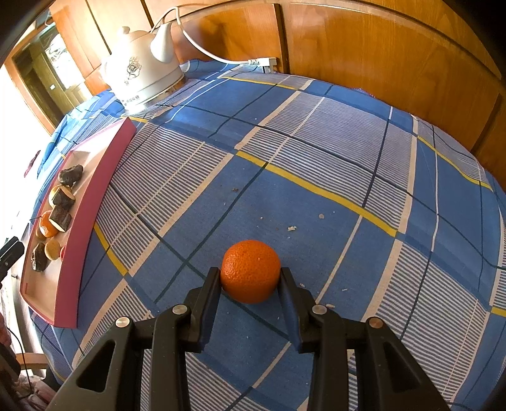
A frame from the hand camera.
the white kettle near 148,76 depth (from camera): 24.2 cm
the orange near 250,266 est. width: 3.4 cm
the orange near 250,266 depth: 10.4 cm
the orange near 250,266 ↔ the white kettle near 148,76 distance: 36.5 cm
